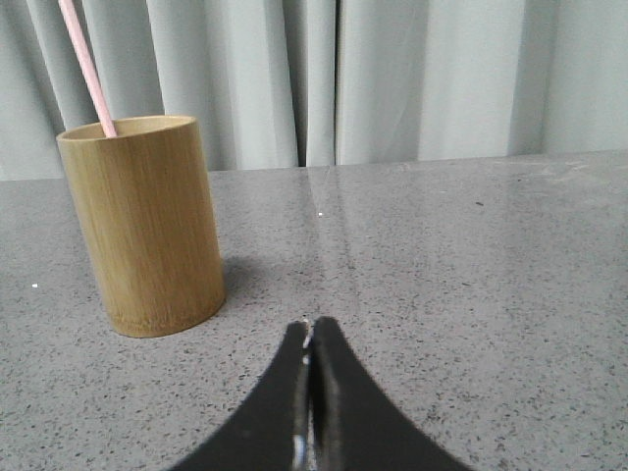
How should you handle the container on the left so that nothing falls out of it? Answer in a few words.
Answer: Grip its sides, keep it upright
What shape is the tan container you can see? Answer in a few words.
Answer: An open-topped cylinder
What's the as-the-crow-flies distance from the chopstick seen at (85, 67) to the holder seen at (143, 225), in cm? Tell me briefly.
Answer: Just about 10.6 cm.
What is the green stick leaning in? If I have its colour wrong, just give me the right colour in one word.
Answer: Pink
